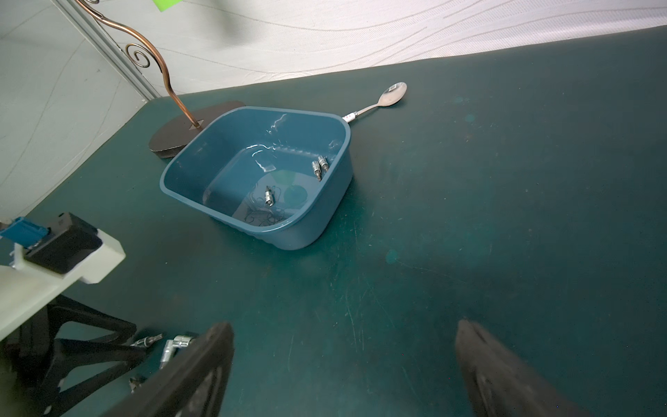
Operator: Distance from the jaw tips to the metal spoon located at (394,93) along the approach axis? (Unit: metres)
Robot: About 0.366 m along the axis.
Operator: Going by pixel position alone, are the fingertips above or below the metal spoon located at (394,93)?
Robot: The fingertips appear below the metal spoon located at (394,93) in the photo.
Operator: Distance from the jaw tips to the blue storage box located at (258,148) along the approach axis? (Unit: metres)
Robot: About 0.329 m along the axis.
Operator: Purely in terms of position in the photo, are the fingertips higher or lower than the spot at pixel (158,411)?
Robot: In the photo, the fingertips appear higher than the spot at pixel (158,411).
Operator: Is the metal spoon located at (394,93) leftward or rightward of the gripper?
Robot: From what I can see, right.
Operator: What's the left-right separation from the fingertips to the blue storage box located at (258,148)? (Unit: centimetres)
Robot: My estimate is 13.6 cm left.
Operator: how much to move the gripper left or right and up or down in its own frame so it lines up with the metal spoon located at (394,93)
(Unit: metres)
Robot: The gripper should go 0.093 m right and 0.069 m up.
